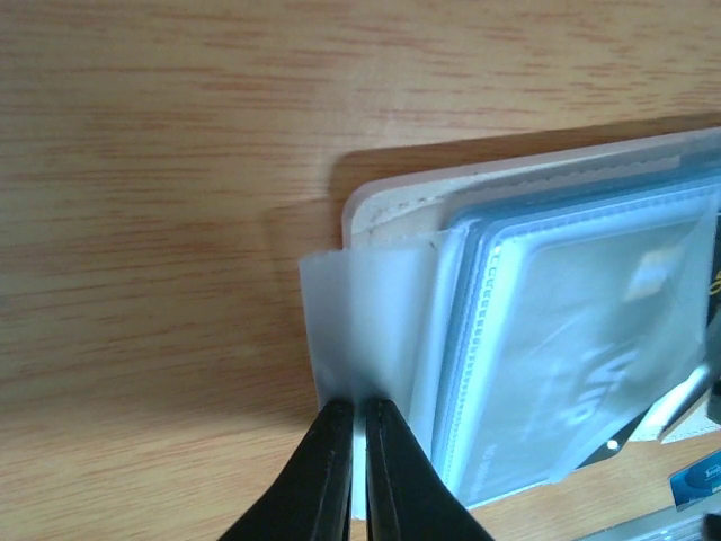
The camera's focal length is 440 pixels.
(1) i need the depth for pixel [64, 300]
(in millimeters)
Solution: 61
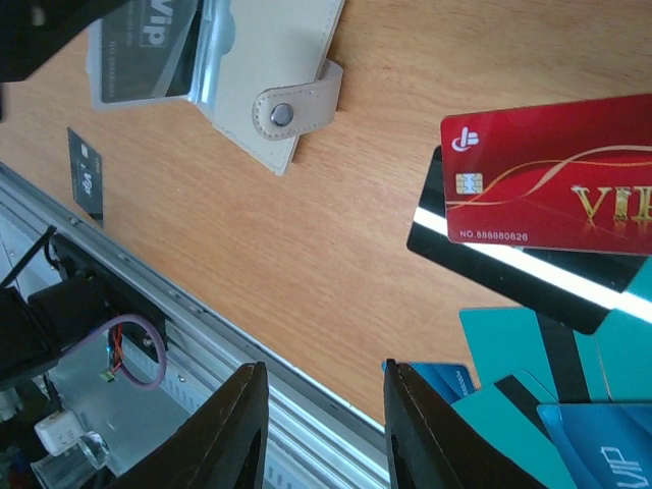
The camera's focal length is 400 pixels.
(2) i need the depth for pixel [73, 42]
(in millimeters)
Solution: 302
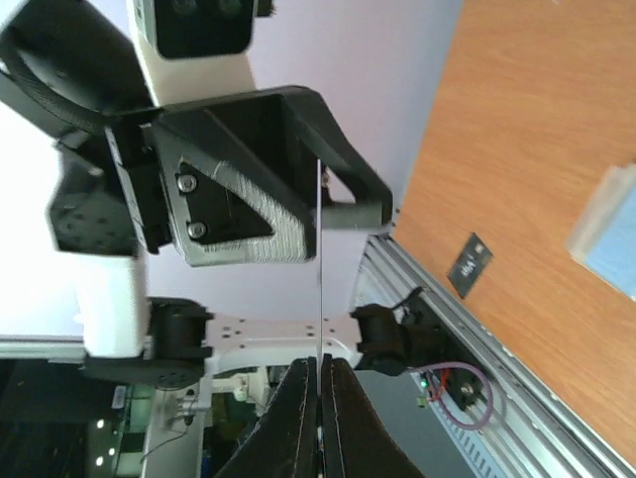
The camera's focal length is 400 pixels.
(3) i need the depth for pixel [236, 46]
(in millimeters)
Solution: 167
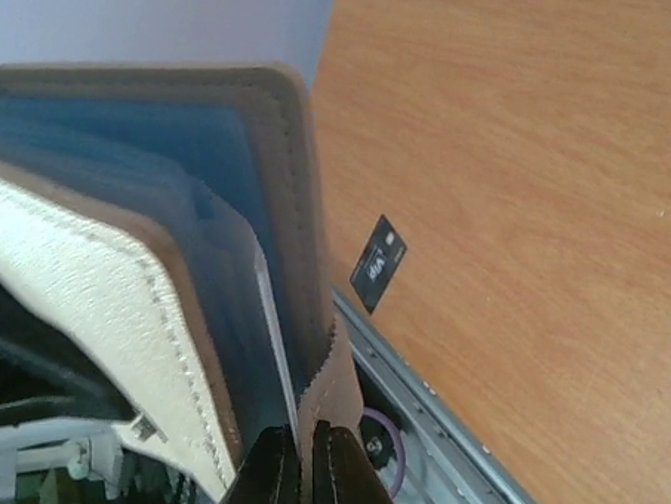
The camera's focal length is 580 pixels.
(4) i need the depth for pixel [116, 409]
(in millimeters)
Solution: 126
